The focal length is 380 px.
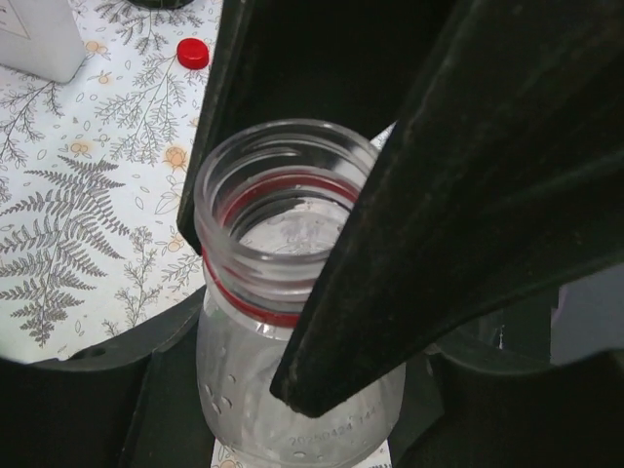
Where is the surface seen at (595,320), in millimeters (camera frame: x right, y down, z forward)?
(309, 88, 401)

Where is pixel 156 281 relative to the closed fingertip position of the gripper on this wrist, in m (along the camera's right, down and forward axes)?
(-0.118, 0.017, 0.159)

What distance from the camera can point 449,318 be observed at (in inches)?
2.40

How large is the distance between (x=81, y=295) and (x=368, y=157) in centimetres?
28.6

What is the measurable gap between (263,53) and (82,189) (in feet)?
1.04

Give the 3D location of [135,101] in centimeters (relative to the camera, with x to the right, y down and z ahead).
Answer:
(-16.2, -12.9, 36.2)

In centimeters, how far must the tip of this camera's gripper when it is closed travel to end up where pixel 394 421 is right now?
6.3

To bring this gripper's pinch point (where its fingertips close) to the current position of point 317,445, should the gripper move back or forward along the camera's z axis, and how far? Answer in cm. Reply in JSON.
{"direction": "back", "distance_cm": 5.9}

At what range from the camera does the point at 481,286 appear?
0.06 metres

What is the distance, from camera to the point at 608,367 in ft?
0.12

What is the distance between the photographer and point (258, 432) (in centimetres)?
9.1

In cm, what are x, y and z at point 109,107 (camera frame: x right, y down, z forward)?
(-18.2, -12.1, 35.3)

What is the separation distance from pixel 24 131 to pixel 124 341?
0.34 m

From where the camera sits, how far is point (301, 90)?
70mm

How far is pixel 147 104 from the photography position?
1.194ft

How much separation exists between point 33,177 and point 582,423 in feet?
1.25

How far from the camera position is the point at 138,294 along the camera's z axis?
0.30 m

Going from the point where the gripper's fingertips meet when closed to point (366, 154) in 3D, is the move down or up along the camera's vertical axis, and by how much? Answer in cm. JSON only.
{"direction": "up", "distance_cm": 3.6}

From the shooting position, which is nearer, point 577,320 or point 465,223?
point 465,223

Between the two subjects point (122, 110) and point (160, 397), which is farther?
point (122, 110)

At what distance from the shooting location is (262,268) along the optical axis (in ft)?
0.23

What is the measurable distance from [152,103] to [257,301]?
1.146 feet

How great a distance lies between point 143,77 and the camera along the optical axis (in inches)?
14.71

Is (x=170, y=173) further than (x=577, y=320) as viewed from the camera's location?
No

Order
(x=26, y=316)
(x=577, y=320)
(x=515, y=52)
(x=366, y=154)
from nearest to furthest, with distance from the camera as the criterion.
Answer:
(x=515, y=52)
(x=366, y=154)
(x=26, y=316)
(x=577, y=320)

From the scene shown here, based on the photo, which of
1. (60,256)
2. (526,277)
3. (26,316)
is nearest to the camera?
(526,277)
